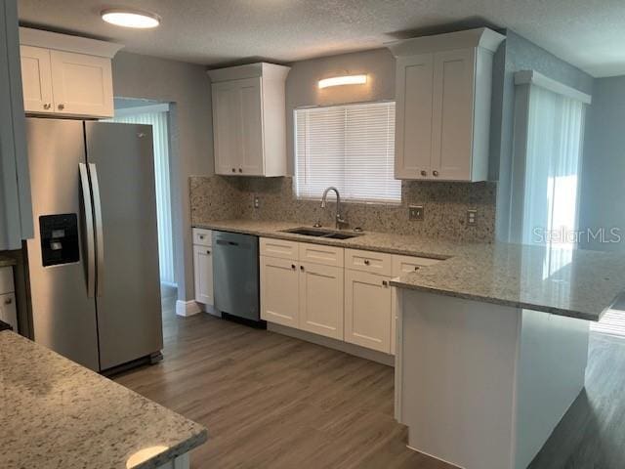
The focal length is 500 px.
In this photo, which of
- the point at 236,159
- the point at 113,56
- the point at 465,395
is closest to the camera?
the point at 465,395

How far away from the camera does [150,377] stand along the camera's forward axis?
3613 millimetres

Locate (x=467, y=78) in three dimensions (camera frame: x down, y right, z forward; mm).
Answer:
(-1059, 1052, 3400)

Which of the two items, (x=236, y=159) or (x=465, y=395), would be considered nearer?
(x=465, y=395)

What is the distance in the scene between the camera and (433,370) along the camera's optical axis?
8.41ft

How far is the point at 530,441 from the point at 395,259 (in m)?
1.46

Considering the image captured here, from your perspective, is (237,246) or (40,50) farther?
(237,246)

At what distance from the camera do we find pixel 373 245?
369 centimetres

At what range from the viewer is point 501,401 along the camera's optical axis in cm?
236

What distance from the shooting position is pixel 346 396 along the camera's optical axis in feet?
10.9

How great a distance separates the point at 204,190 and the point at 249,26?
200 centimetres

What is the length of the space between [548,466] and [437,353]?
0.81 meters

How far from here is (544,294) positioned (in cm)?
227

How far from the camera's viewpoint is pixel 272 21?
10.9 ft

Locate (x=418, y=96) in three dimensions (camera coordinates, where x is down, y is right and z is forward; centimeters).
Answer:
(-100, 77, 363)

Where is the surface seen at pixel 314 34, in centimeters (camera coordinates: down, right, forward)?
(-147, 2, 367)

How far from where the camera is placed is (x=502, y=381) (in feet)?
7.70

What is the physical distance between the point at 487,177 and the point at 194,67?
297 cm

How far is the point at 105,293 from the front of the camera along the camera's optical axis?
11.4ft

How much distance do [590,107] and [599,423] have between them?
158 inches

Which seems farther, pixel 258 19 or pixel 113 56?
pixel 113 56

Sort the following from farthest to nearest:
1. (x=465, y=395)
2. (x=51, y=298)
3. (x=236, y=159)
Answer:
(x=236, y=159), (x=51, y=298), (x=465, y=395)

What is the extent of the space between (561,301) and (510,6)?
1831mm
